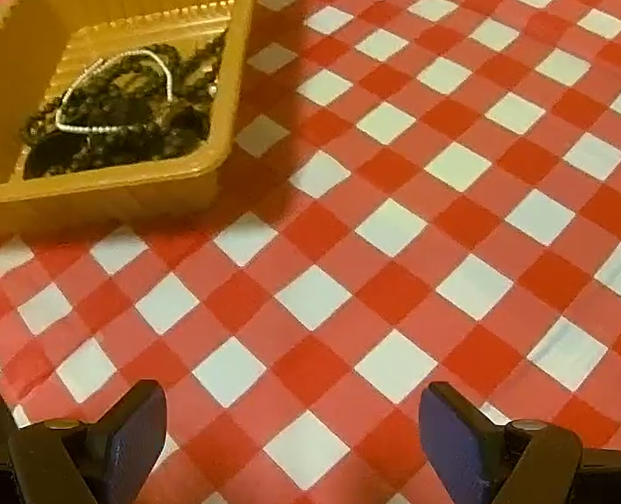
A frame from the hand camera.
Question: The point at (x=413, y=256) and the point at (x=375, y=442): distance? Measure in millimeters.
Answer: roughly 98 mm

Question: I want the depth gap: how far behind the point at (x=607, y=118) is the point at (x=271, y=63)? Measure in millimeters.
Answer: roughly 86 mm

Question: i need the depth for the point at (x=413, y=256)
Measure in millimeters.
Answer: roughly 325 mm

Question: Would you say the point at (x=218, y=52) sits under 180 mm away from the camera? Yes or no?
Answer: no

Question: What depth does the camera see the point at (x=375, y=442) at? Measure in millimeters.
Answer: roughly 273 mm

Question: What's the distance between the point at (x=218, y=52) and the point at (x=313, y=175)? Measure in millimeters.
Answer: roughly 145 mm

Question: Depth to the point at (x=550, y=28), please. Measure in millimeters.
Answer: roughly 402 mm

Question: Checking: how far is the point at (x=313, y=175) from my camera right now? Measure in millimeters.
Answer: roughly 369 mm

